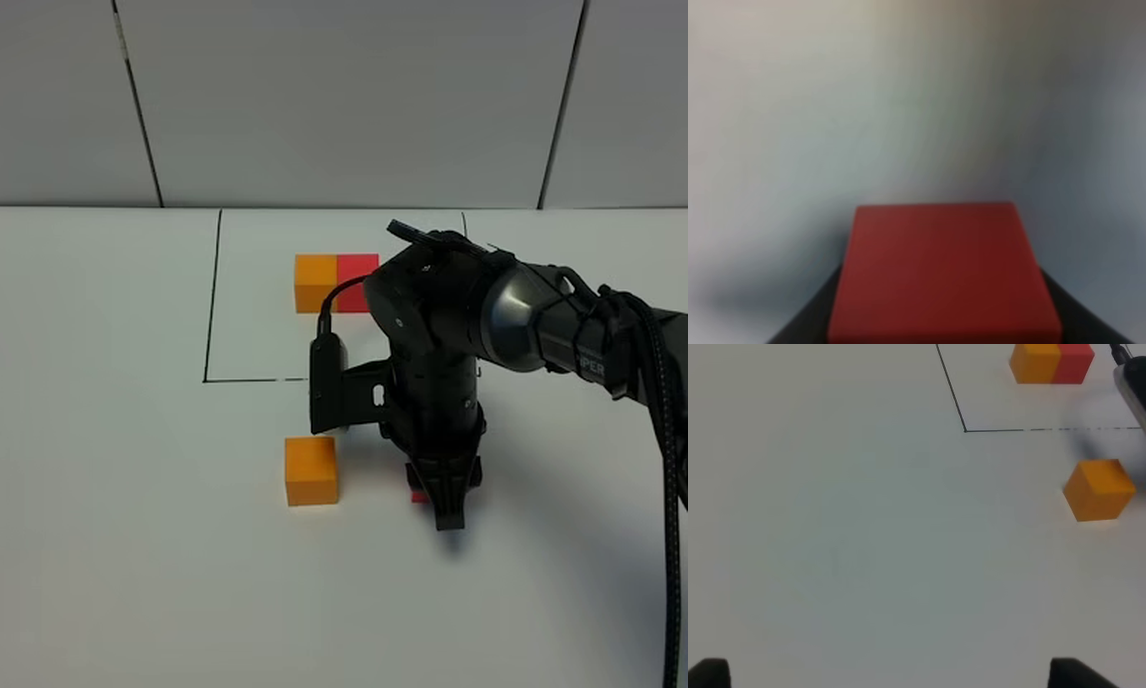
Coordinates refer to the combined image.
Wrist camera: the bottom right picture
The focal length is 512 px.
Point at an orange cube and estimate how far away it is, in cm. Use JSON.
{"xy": [1100, 488], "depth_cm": 37.0}
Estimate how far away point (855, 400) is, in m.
0.480
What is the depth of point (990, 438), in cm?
45.0
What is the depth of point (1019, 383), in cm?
50.8
